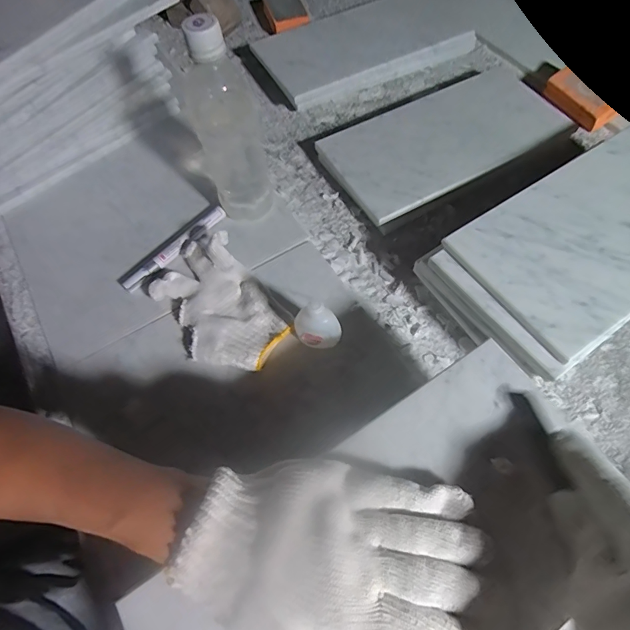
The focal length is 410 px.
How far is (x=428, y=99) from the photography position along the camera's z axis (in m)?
0.566

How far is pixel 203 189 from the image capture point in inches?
20.71

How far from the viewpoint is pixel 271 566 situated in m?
0.212

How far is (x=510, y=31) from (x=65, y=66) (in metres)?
0.657

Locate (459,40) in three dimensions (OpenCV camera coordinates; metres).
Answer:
(0.221, -0.419, 0.627)

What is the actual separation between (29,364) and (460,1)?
84.1 cm

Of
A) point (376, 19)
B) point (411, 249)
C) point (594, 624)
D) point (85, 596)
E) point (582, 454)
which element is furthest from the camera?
point (376, 19)

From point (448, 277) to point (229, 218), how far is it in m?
0.265

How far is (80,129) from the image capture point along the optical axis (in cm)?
51.9

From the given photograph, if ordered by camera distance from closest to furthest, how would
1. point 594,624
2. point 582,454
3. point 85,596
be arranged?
point 594,624 → point 582,454 → point 85,596

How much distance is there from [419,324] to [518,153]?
26.8 centimetres

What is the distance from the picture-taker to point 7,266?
501mm

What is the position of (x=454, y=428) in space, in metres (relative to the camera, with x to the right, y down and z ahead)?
(0.096, 0.078, 0.282)

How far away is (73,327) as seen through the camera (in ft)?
1.459

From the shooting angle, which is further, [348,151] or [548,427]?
[348,151]

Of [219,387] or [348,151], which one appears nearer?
[219,387]

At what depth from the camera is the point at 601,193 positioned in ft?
1.356

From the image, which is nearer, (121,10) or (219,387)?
(219,387)

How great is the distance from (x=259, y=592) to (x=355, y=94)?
2.047 ft

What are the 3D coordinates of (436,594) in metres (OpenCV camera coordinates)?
(0.064, 0.147, 0.216)

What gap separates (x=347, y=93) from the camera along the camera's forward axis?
0.604m

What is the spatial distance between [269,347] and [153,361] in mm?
123

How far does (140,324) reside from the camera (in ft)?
1.454
